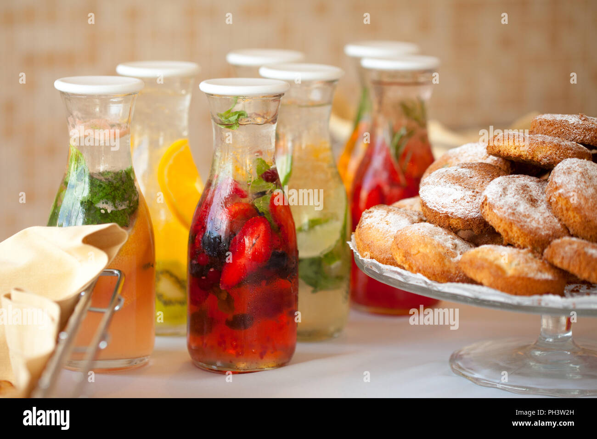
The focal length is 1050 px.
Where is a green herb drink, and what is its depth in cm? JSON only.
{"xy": [314, 197], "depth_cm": 102.8}
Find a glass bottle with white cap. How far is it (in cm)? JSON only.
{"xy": [109, 203], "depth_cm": 92.0}
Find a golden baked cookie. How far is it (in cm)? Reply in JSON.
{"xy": [512, 271], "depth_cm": 82.7}
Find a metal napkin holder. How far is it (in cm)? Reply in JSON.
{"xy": [70, 337], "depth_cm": 77.6}
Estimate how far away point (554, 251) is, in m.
0.826
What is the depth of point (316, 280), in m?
1.022
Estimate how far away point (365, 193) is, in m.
1.132
